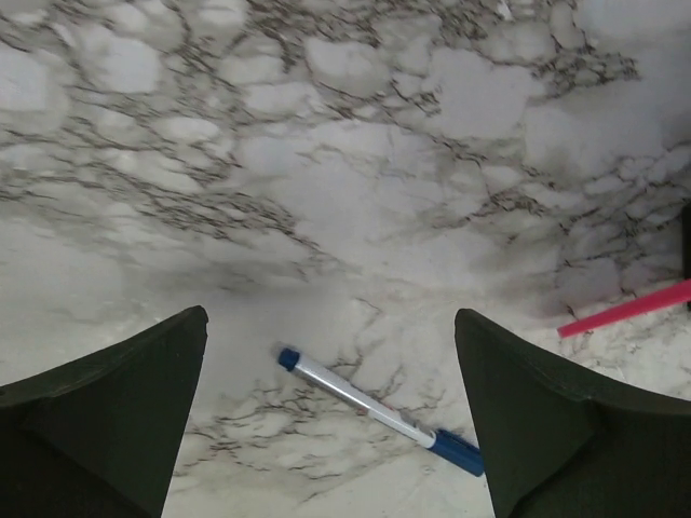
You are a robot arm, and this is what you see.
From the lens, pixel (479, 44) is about 20.3 cm away.
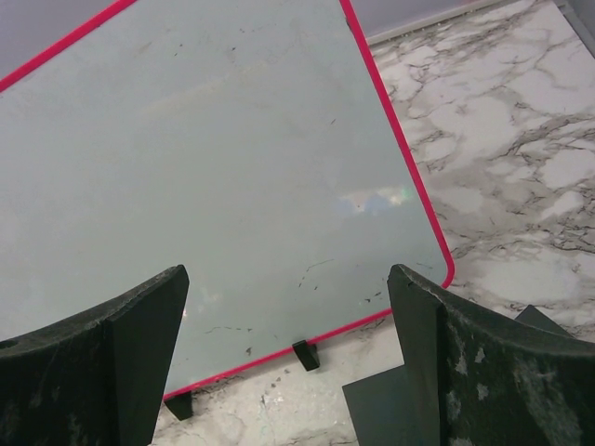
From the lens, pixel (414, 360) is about 11.4 cm away.
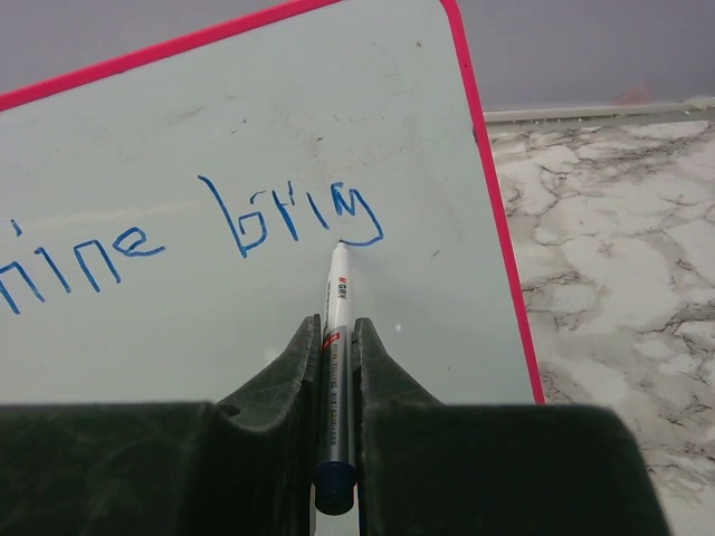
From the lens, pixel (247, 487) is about 5.0 cm away.
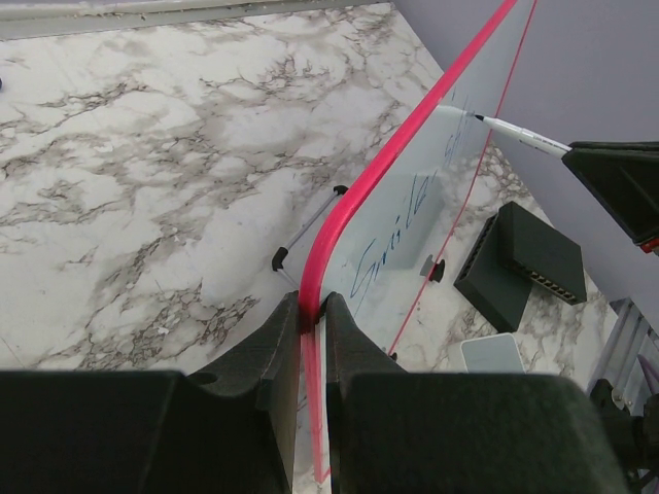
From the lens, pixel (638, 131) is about 59.7 cm away.
